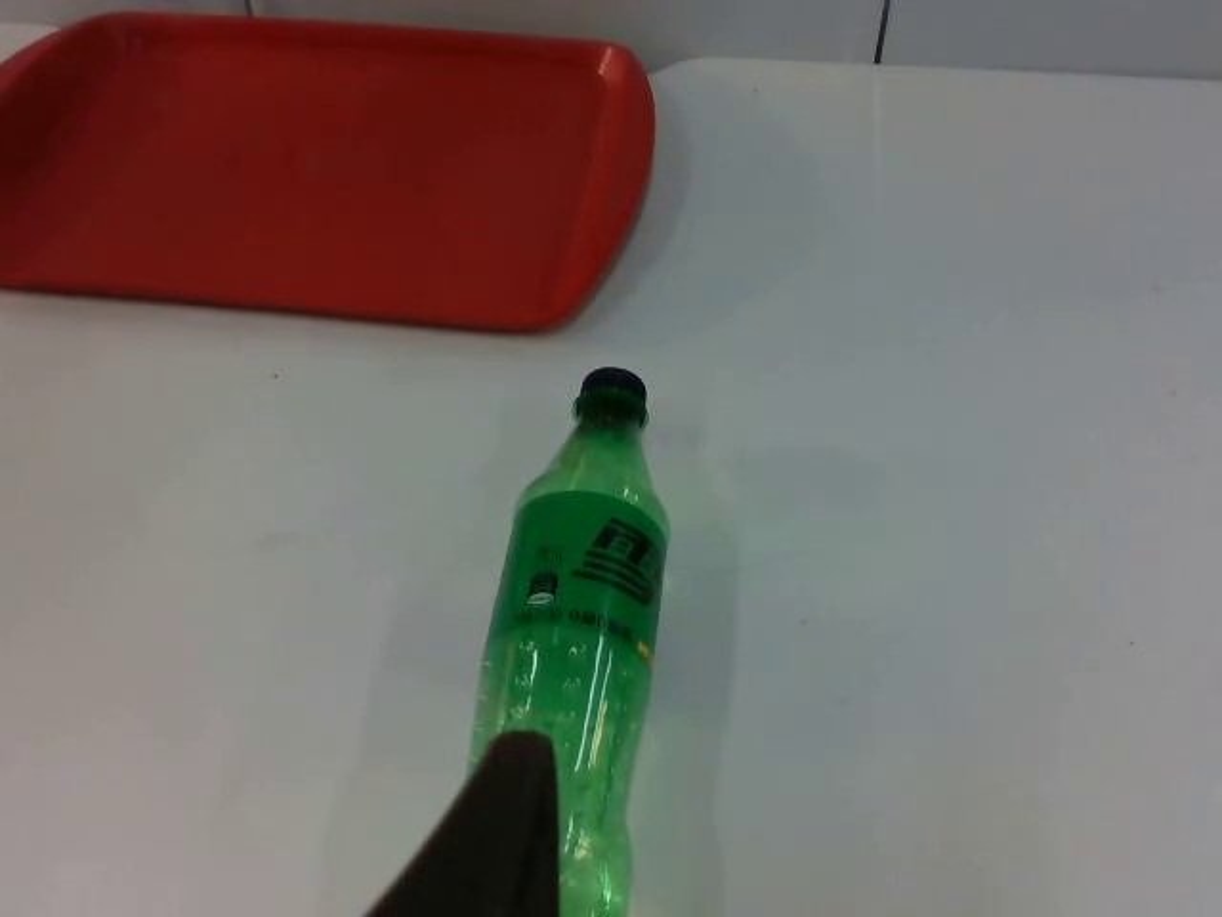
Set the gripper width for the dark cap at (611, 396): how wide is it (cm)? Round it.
3 centimetres
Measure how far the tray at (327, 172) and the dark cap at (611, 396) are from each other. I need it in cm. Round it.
27 centimetres
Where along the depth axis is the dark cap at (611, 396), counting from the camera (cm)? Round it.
48 centimetres
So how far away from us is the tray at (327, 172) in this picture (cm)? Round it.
65 centimetres
